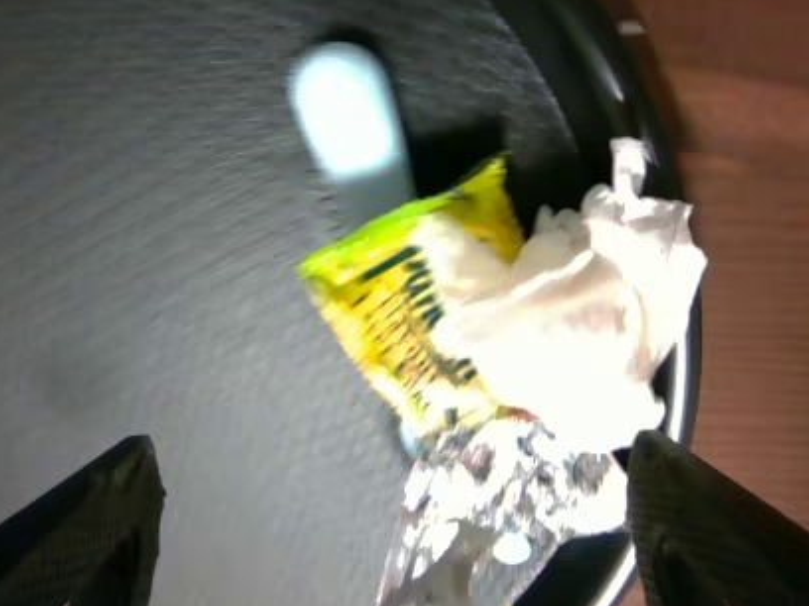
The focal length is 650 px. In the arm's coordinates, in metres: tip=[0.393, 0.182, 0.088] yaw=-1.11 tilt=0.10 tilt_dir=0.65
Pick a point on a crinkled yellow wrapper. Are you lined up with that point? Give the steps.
Crinkled yellow wrapper: pixel (367, 274)
Spot straight below the gripper: (400, 307)
Gap right in the image: about -0.008 m
Gap up in the image: about 0.009 m
Image right, in the arm's axes = (cos(yaw), sin(yaw)) = (cos(-1.11), sin(-1.11)) = (0.445, -0.896)
Image up, in the arm's axes = (-sin(yaw), cos(yaw)) = (0.896, 0.445)
Move = gap right * image right + gap up * image up = -0.008 * (0.445, -0.896) + 0.009 * (0.896, 0.445) = (0.005, 0.011) m
Goal = tip + move = (0.393, 0.182) + (0.005, 0.011) = (0.398, 0.193) m
Length of the move = sqrt(0.005^2 + 0.011^2) = 0.012 m
Lined up (within 0.02 m)? 0.012 < 0.02, so yes
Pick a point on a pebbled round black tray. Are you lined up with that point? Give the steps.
Pebbled round black tray: pixel (50, 214)
Spot straight below the gripper: (400, 307)
Gap right in the image: about -0.097 m
Gap up in the image: about 0.016 m
Image right, in the arm's axes = (cos(yaw), sin(yaw)) = (cos(-1.11), sin(-1.11)) = (0.445, -0.896)
Image up, in the arm's axes = (-sin(yaw), cos(yaw)) = (0.896, 0.445)
Move = gap right * image right + gap up * image up = -0.097 * (0.445, -0.896) + 0.016 * (0.896, 0.445) = (-0.029, 0.094) m
Goal = tip + move = (0.393, 0.182) + (-0.029, 0.094) = (0.364, 0.276) m
Length of the move = sqrt((-0.029)^2 + 0.094^2) = 0.098 m
Lined up (within 0.02 m)? 0.098 >= 0.02, so no
